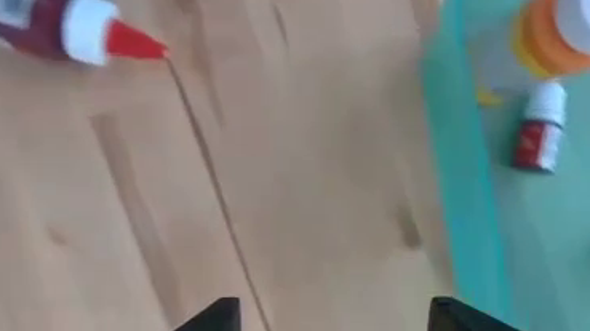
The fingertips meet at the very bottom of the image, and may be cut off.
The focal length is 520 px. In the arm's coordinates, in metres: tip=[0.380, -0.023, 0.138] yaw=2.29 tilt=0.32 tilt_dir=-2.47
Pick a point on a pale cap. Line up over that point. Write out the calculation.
Pale cap: at (587, 10)
Where the gripper would land: (315, 265)
Error right in the picture ≈ 0.081 m
Error up in the picture ≈ 0.088 m
Picture right, in the arm's axes = (cos(yaw), sin(yaw)) = (cos(2.29), sin(2.29)) = (-0.659, 0.752)
Picture up, in the arm's axes = (-sin(yaw), cos(yaw)) = (-0.752, -0.659)
Move = error right × picture right + error up × picture up = 0.081 × (-0.659, 0.752) + 0.088 × (-0.752, -0.659) = (-0.120, 0.003) m
Goal = tip + move = (0.380, -0.023) + (-0.120, 0.003) = (0.260, -0.020) m
Distance to move = √((-0.120)² + 0.003²) = 0.120 m
Lined up already (within 0.02 m)? 0.120 ≥ 0.02, so no
